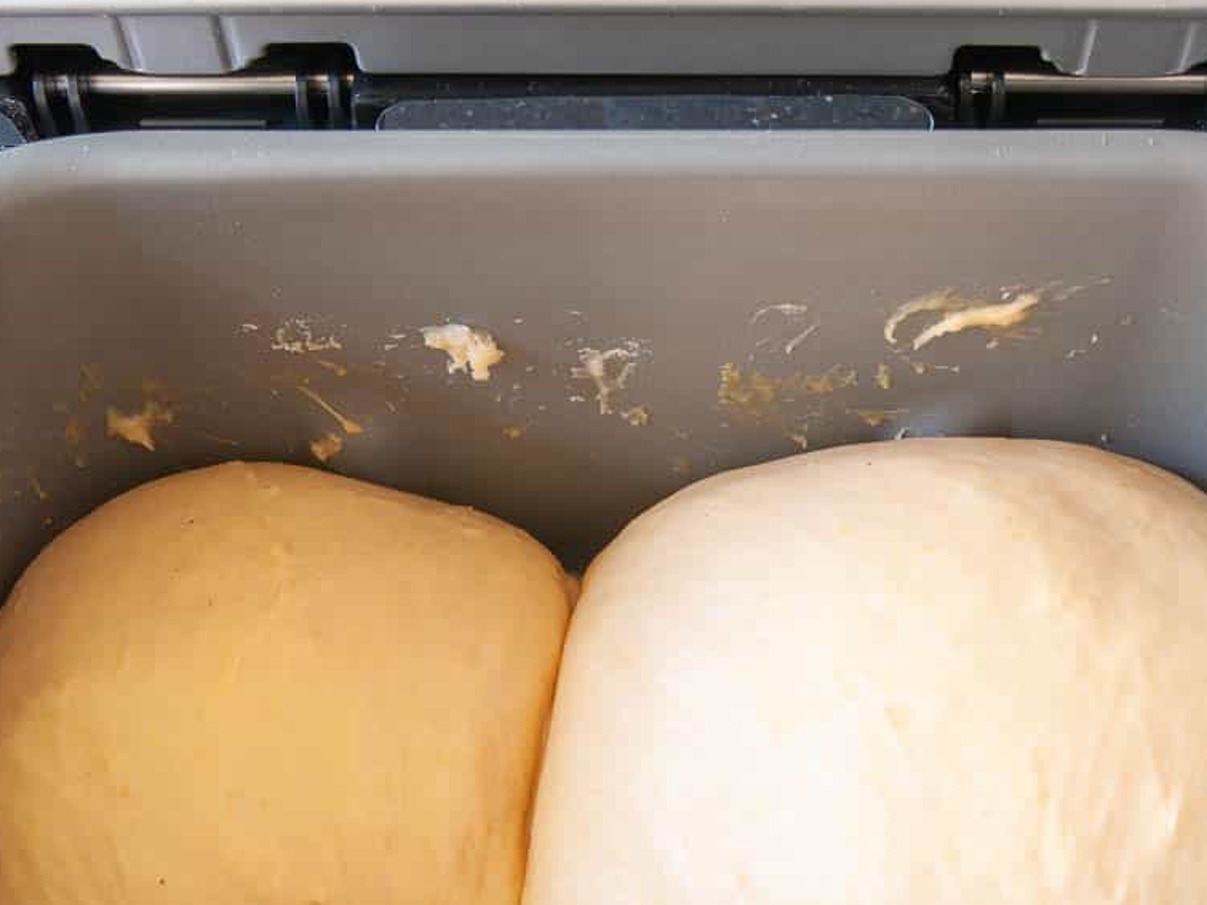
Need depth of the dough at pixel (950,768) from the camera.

11.3 inches

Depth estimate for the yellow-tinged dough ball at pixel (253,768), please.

11.9 inches

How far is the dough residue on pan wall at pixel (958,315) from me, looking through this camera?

12.6 inches

